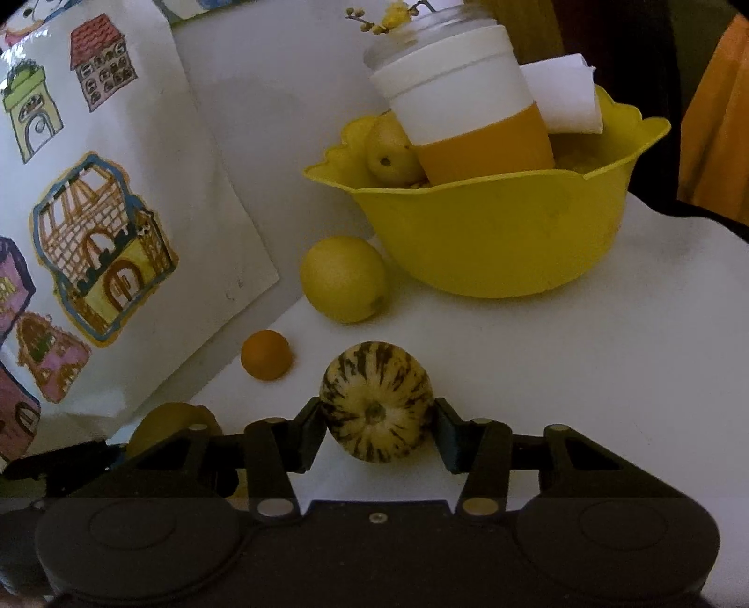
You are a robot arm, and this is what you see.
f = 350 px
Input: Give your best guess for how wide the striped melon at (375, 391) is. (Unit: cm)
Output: 4.1 centimetres
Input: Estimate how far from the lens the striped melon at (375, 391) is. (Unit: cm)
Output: 12.0 centimetres
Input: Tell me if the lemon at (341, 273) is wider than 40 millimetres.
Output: yep
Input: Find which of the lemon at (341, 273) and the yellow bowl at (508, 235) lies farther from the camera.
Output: the lemon
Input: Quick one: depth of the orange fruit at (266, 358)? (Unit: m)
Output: 0.220 metres
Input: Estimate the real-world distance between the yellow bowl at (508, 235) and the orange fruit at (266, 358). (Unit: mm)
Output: 164 millimetres
